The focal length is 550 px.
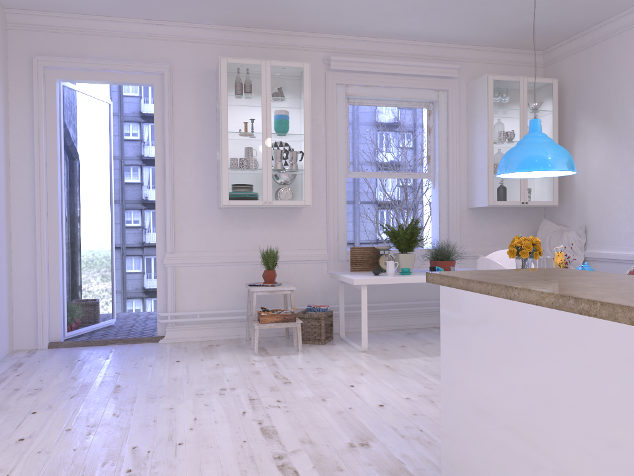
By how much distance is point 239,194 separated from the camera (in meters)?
4.85

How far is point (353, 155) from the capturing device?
5.68 meters

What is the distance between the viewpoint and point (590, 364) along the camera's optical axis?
56.0 inches

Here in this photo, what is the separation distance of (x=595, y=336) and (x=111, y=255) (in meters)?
5.36

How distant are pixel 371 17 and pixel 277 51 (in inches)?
38.1

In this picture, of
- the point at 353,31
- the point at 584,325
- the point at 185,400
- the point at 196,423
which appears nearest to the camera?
the point at 584,325

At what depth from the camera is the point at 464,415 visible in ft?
6.76

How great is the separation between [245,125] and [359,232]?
178 inches

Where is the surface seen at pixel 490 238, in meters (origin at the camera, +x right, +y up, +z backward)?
(1.87, -0.01, -5.91)

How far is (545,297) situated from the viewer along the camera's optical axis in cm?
159

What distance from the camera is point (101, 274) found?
18.8 ft

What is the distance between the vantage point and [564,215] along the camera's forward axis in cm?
577

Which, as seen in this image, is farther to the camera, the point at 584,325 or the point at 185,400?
the point at 185,400

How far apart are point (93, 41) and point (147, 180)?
3486 millimetres

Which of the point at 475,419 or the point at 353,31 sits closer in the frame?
the point at 475,419

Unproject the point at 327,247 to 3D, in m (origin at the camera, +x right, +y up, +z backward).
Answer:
(0.11, -0.10, -5.45)

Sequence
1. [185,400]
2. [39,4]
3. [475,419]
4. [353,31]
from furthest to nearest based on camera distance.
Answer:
[353,31]
[39,4]
[185,400]
[475,419]

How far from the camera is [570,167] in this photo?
3821 mm

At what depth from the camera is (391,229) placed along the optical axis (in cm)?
498

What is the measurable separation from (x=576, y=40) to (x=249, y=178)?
357cm

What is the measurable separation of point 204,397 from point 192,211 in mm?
2198

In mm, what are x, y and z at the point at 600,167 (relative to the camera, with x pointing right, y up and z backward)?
(2715, 674, -5264)

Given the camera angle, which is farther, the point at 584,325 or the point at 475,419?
the point at 475,419
